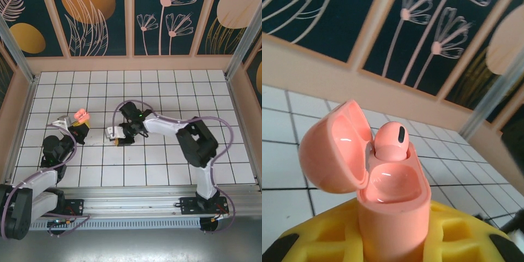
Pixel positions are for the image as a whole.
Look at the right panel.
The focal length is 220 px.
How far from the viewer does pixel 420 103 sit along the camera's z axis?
74.6cm

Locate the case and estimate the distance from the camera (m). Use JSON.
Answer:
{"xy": [393, 213], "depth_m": 0.055}

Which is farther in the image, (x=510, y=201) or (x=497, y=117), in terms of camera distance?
(x=497, y=117)

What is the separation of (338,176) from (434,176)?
19.58 inches

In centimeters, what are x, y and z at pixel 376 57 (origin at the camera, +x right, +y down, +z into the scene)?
(-4.4, -19.1, 56.7)

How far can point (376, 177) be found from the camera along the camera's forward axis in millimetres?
71

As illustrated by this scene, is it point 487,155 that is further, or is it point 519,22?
point 487,155

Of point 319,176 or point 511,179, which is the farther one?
point 511,179

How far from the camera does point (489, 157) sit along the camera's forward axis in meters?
0.88

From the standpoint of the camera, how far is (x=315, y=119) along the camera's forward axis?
46.7 centimetres

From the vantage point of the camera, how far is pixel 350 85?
581mm

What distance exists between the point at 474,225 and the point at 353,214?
39mm

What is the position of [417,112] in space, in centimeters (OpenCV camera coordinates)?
(8.5, -6.5, 76.7)

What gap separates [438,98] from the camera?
2.529 feet

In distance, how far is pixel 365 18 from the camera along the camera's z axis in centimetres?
49.5

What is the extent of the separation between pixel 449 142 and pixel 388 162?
2.435ft

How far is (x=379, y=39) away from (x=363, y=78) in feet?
0.36

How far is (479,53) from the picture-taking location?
2.386ft
